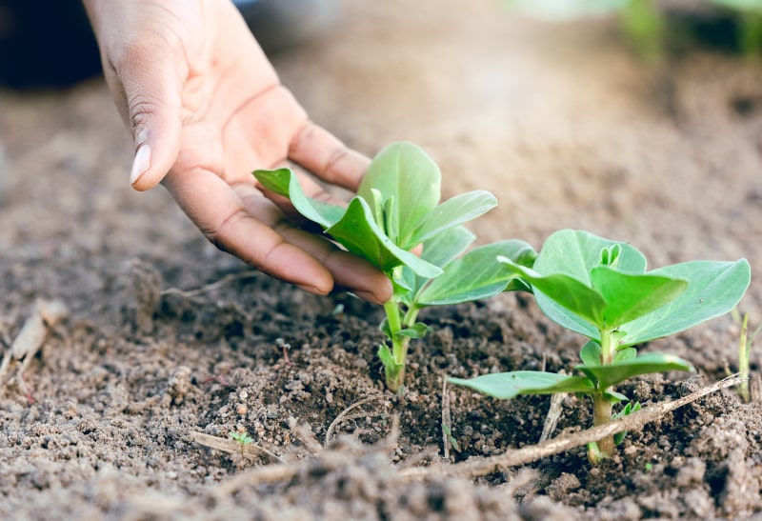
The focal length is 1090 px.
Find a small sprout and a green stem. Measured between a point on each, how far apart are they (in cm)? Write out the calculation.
Small sprout: pixel (615, 315), depth ≈ 39.1 cm
Green stem: pixel (601, 393), depth ≈ 40.5 cm
Gap in the image plane ≈ 3.0 cm
Depth gap = 40.5 - 39.1 = 1.4 cm
Distance = √(gap in the image plane² + depth gap²) = √(3.0² + 1.4²) = 3.3 cm
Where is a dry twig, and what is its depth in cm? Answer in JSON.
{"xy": [568, 438], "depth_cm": 40.1}
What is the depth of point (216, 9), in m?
0.543
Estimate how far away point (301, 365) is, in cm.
46.7
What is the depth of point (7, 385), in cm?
48.2
